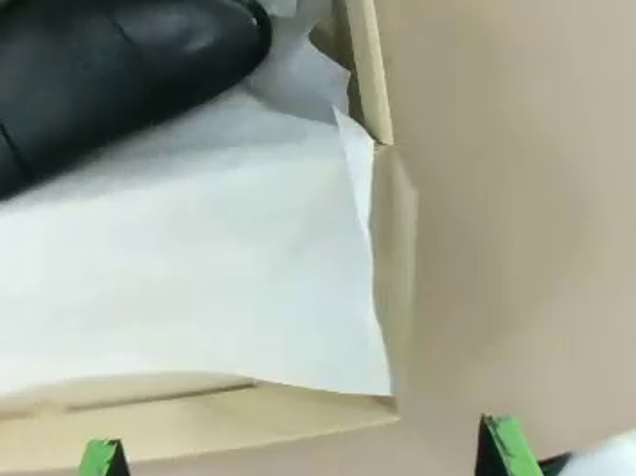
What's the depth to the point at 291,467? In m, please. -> approximately 0.488 metres
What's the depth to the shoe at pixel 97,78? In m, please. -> approximately 0.293 metres
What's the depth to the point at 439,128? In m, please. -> approximately 0.415 metres
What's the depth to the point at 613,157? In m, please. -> approximately 0.432 metres
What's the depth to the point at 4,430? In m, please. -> approximately 0.444 metres
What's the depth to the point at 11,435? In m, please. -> approximately 0.439 metres
